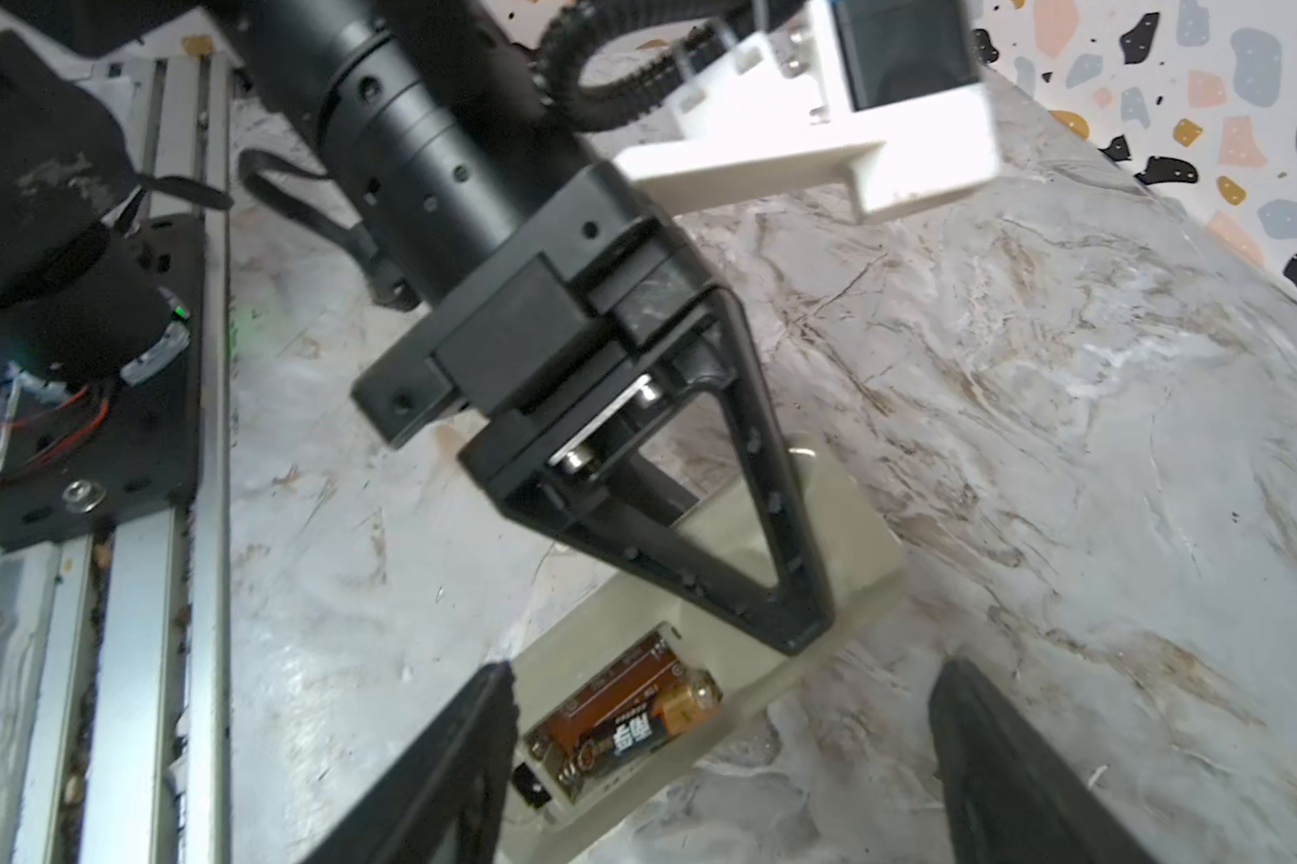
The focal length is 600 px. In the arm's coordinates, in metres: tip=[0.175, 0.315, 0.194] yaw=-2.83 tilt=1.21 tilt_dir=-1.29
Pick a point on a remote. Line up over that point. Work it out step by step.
Remote: pixel (852, 560)
Where the gripper would land: (672, 832)
Gap right in the image ≈ 0.036 m
Gap up in the image ≈ 0.037 m
Image right, in the arm's axes = (cos(yaw), sin(yaw)) = (cos(-2.83), sin(-2.83)) = (-0.952, -0.307)
Image up, in the arm's axes = (-sin(yaw), cos(yaw)) = (0.307, -0.952)
Move = gap right × image right + gap up × image up = 0.036 × (-0.952, -0.307) + 0.037 × (0.307, -0.952) = (-0.023, -0.046) m
Target = tip + move = (0.175, 0.315) + (-0.023, -0.046) = (0.152, 0.269) m
Length of the move = √((-0.023)² + (-0.046)²) = 0.051 m
Already lined up (within 0.02 m)? 0.051 ≥ 0.02, so no
